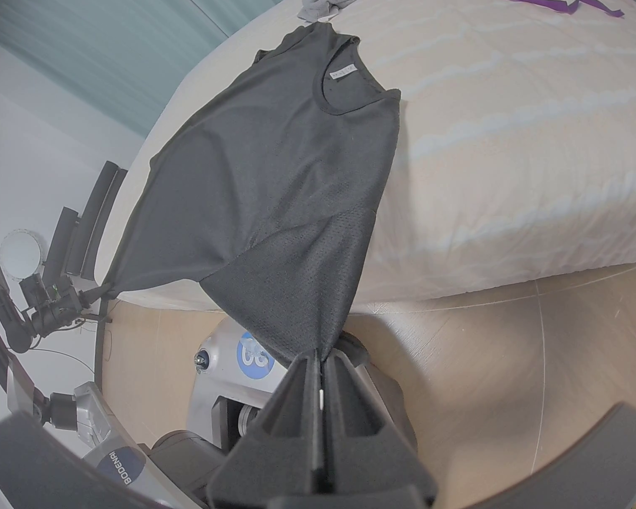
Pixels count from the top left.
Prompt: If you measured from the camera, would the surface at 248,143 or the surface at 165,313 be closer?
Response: surface at 248,143

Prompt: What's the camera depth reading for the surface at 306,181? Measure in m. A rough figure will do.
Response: 0.17

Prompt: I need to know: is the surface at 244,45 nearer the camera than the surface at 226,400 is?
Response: no

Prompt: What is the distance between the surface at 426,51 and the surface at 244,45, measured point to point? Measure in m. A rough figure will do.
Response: 0.73

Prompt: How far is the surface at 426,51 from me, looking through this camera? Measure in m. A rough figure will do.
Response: 0.16

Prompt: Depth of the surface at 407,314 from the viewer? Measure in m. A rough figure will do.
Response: 0.49

